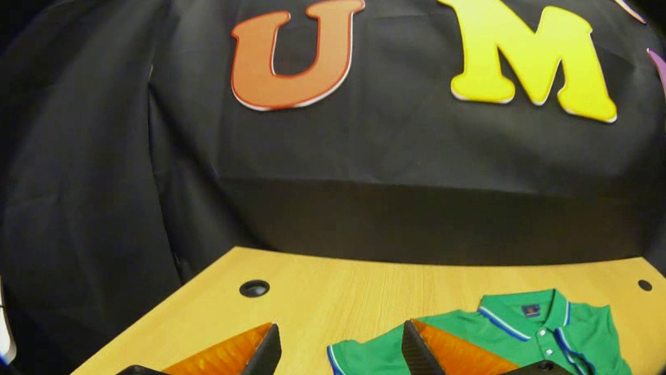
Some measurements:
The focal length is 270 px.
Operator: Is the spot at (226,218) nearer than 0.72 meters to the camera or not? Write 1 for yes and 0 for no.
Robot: 1
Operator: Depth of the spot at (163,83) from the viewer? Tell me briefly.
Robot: The spot at (163,83) sits about 0.494 meters away.
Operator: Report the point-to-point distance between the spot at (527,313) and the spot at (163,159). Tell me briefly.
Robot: Around 0.811 meters, point to point.
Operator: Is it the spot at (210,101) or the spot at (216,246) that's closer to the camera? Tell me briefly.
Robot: The spot at (210,101) is closest.
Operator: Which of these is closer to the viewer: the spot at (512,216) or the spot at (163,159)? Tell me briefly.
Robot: The spot at (512,216) is nearer the lens.
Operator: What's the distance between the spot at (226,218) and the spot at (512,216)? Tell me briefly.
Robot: I get 0.578 meters.
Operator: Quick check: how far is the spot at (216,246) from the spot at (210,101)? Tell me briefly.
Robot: approx 0.381 meters
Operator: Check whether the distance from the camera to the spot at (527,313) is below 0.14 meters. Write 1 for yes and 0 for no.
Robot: 0
